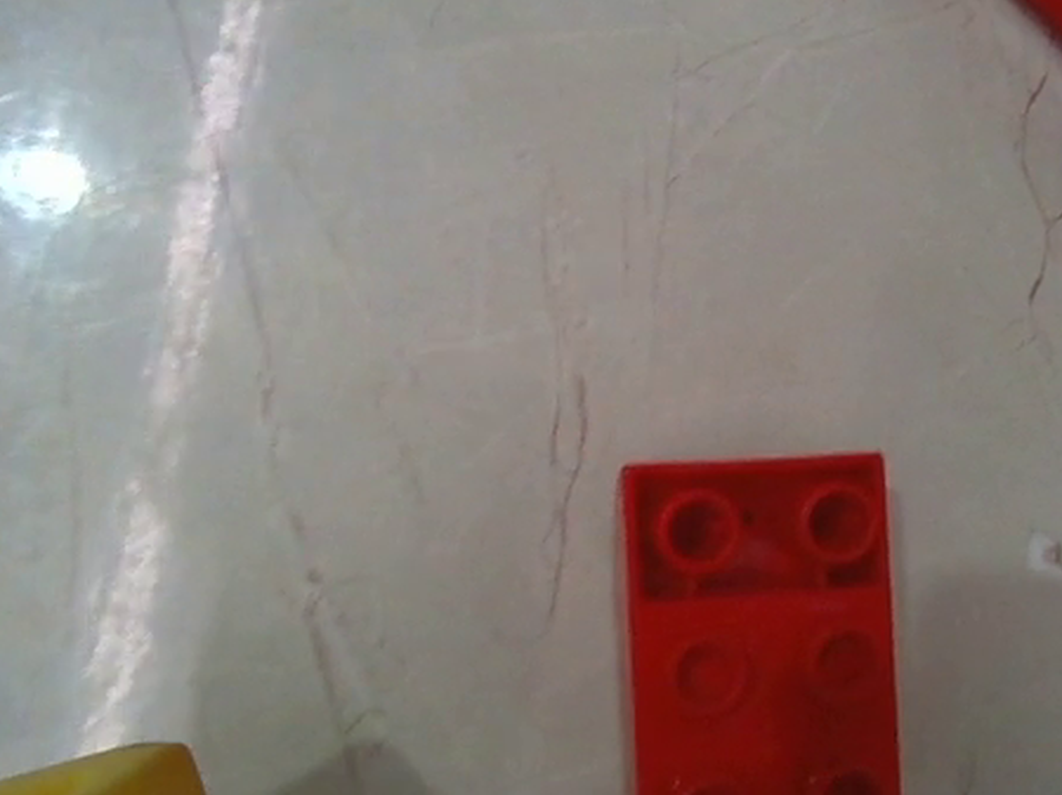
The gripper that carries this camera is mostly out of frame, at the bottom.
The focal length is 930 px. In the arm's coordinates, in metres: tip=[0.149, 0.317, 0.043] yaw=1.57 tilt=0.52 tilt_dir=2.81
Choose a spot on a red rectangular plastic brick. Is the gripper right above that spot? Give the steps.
Red rectangular plastic brick: at (761, 640)
Spot straight below the gripper: (635, 754)
Gap right in the image ≈ 0.014 m
Gap up in the image ≈ 0.013 m
Image right, in the arm's axes = (cos(yaw), sin(yaw)) = (cos(1.57), sin(1.57)) = (0.001, 1.000)
Image up, in the arm's axes = (-sin(yaw), cos(yaw)) = (-1.000, 0.001)
Move = gap right × image right + gap up × image up = 0.014 × (0.001, 1.000) + 0.013 × (-1.000, 0.001) = (-0.013, 0.014) m
Goal = tip + move = (0.149, 0.317) + (-0.013, 0.014) = (0.136, 0.331) m
Distance to move = √((-0.013)² + 0.014²) = 0.019 m
Lined up (within 0.02 m)? 0.019 < 0.02, so yes
